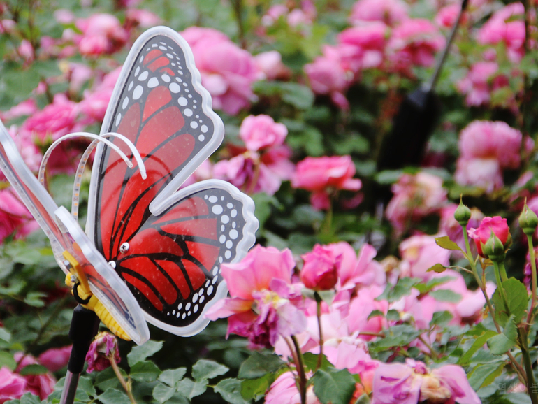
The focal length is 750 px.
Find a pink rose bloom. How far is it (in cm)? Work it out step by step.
Pixel: (261, 298)
Edge pixels: (259, 347), (263, 247)
Span in pixels = √((263 − 259)² + (347 − 247)²) = 100 px
Real span ≈ 8.0 cm
Distance from the camera = focal length × real span ÷ span in pixels = 750 × 8.0 ÷ 100 = 60.0 cm
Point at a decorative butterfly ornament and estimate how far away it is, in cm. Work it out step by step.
Pixel: (137, 194)
Edge pixels: (124, 66), (193, 334)
Span in pixels = √((193 − 124)² + (334 − 66)²) = 277 px
Real span ≈ 22.1 cm
Distance from the camera = focal length × real span ÷ span in pixels = 750 × 22.1 ÷ 277 = 59.8 cm
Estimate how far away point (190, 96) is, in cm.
62.9
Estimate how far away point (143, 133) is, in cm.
63.1
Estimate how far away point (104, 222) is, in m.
0.616
